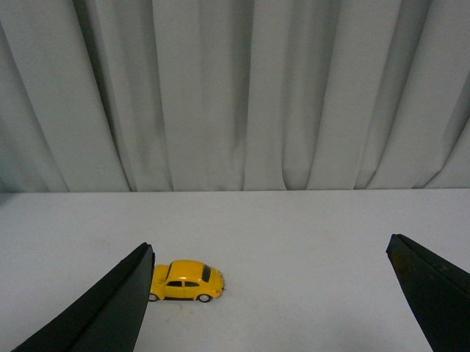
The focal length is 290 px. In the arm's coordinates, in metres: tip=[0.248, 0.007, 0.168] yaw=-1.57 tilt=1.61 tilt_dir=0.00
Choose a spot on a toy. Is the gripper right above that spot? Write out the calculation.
Toy: at (186, 281)
Going straight down, the gripper lands: below the image
Error right in the image ≈ -0.074 m
Error up in the image ≈ 0.182 m
Image right, in the arm's axes = (cos(yaw), sin(yaw)) = (cos(-1.57), sin(-1.57)) = (0.001, -1.000)
Image up, in the arm's axes = (-sin(yaw), cos(yaw)) = (1.000, 0.001)
Move = error right × image right + error up × image up = -0.074 × (0.001, -1.000) + 0.182 × (1.000, 0.001) = (0.182, 0.074) m
New position = tip + move = (0.248, 0.007) + (0.182, 0.074) = (0.430, 0.081) m
Distance to move = √(0.182² + 0.074²) = 0.196 m
Lined up (within 0.02 m)? 0.196 ≥ 0.02, so no
